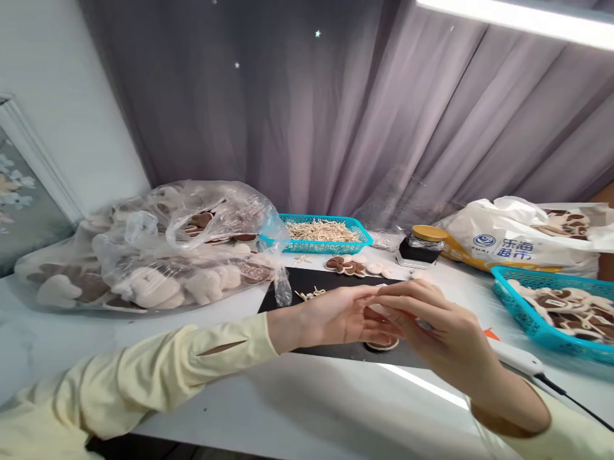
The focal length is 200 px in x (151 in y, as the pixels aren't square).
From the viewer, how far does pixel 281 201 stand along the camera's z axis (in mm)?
656

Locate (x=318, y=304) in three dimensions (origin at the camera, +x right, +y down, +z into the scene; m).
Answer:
(0.012, 0.102, 0.209)

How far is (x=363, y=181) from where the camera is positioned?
59.6 cm

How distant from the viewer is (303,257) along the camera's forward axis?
495mm

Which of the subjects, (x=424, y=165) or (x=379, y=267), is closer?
(x=379, y=267)

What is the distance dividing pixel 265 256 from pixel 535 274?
22.45 inches

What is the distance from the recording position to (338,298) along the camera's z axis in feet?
0.708

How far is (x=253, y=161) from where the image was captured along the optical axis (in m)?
0.599

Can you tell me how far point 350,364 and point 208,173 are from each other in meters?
0.713

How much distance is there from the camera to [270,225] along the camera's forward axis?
478 millimetres

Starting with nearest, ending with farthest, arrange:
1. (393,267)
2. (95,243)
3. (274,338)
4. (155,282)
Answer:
(274,338) < (155,282) < (95,243) < (393,267)

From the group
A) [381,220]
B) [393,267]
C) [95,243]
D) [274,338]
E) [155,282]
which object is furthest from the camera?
[381,220]

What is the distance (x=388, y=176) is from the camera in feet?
1.862

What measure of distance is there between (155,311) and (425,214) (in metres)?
0.598

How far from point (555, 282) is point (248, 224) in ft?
2.236

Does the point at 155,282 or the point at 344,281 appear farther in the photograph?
the point at 344,281

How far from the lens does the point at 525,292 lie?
1.255 feet

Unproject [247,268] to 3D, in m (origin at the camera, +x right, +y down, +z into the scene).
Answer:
(-0.108, 0.093, 0.366)

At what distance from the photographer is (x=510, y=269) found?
43.6 cm

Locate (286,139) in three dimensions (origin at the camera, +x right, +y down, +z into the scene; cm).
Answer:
(-5.4, -31.6, 53.7)

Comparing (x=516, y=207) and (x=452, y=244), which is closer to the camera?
(x=516, y=207)

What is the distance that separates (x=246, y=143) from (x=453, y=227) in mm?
639

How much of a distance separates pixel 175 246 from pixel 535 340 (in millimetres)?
606
